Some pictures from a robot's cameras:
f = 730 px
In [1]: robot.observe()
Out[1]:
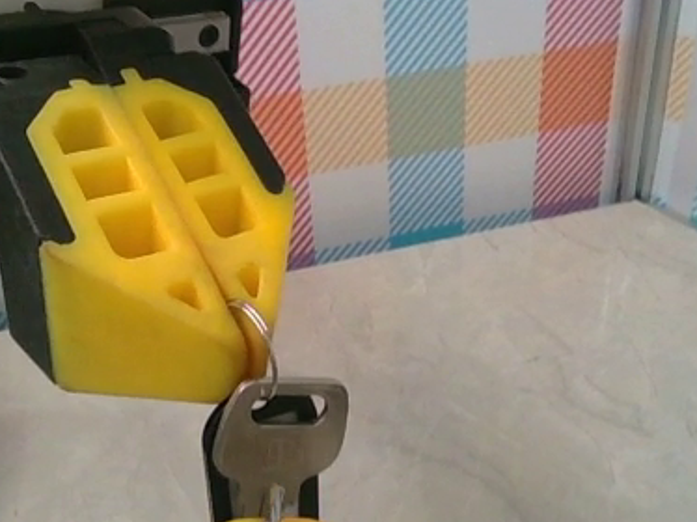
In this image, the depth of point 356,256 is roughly 81.9 cm.
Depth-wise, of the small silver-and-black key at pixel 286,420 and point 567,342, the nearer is the small silver-and-black key at pixel 286,420.
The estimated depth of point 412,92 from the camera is 76.4 cm.
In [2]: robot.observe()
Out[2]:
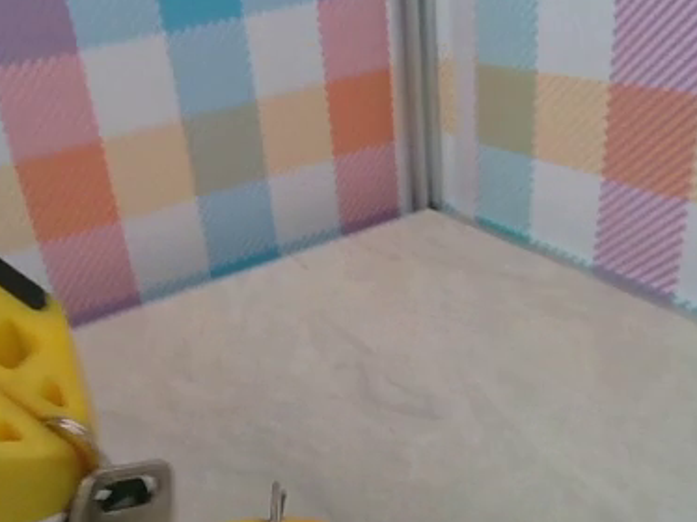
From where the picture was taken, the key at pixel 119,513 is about 13.6 cm away.
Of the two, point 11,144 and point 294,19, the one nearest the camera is point 11,144.
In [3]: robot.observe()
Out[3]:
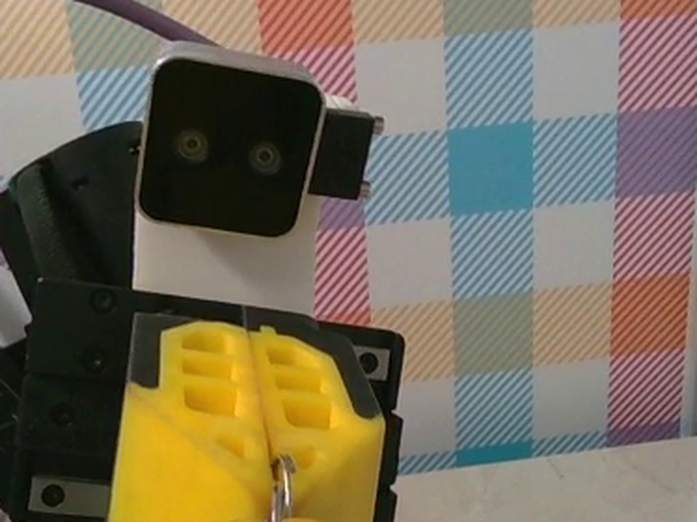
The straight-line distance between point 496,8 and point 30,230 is 58.6 cm.
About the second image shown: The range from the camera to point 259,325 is 67.3 cm.
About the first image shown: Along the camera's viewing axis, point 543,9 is 77.6 cm out.
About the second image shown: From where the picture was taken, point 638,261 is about 70.7 cm away.
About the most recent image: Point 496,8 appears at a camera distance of 72.3 cm.
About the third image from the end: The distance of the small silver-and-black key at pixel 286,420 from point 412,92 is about 67.3 cm.
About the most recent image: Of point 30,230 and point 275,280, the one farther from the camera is point 30,230.
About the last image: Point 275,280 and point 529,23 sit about 61.1 cm from each other.
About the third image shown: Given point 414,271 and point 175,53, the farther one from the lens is point 414,271.
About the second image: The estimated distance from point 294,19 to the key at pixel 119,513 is 72.2 cm.
